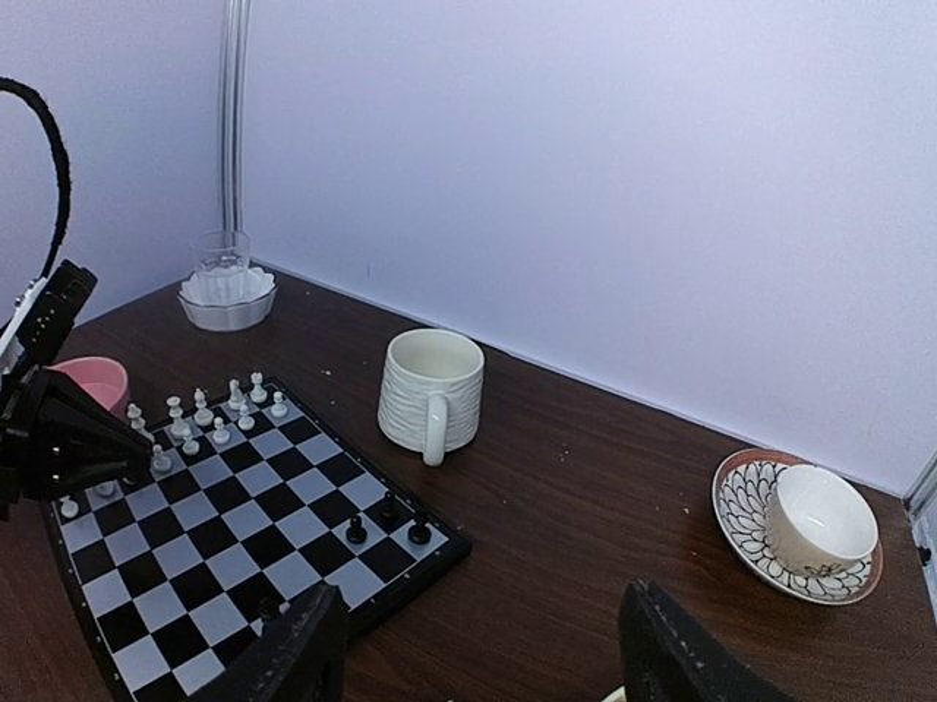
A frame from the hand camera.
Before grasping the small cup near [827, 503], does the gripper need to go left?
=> No.
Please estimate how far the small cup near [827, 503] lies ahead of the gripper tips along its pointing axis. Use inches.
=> 8.8 in or so.
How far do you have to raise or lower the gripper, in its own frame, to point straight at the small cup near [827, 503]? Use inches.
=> It's 7.9 in down.
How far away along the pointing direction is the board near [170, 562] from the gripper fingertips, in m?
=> Roughly 0.139 m.
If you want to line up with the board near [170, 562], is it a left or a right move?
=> Pretty sure it's left.
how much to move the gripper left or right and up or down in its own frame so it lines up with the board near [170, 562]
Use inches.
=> The gripper should go 8.7 in left and 6.7 in down.
